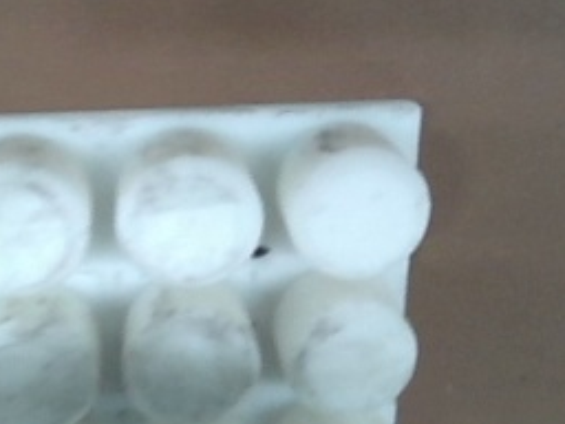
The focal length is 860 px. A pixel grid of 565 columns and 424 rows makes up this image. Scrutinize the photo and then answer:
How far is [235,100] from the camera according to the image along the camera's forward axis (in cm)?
17.1

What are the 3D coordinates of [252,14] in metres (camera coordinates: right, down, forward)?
(-0.006, -0.038, 0.164)

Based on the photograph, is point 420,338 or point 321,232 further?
point 420,338

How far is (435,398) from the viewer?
0.211 metres

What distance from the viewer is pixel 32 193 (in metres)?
0.151

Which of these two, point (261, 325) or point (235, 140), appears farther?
point (261, 325)

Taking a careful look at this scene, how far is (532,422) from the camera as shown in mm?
218

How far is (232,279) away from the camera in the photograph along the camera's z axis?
7.33 inches

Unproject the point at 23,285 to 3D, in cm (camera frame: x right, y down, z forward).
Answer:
(-4.8, 1.4, 15.7)

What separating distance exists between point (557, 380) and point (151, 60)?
0.125 metres

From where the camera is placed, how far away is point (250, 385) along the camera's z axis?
17.6 cm

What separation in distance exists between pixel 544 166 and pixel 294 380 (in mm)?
71

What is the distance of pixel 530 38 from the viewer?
0.579ft

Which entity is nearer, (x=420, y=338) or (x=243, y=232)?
(x=243, y=232)

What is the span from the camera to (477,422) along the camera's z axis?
21.5cm

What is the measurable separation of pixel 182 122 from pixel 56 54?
0.028m

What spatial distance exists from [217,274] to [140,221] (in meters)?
0.019

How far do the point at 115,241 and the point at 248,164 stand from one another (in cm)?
3.2

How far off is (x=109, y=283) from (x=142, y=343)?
15 mm

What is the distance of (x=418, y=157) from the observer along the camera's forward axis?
0.183m

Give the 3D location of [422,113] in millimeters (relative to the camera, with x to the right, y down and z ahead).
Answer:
(29, -21, 179)
